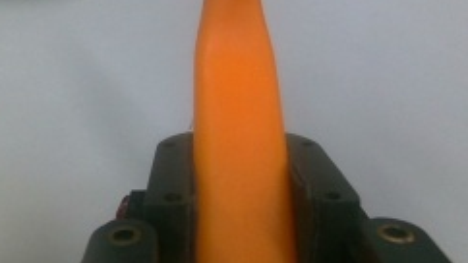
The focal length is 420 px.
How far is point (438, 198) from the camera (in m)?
0.20
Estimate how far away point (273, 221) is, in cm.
8.6
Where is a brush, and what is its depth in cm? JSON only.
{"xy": [240, 192], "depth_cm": 8.8}
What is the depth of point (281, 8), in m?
0.28
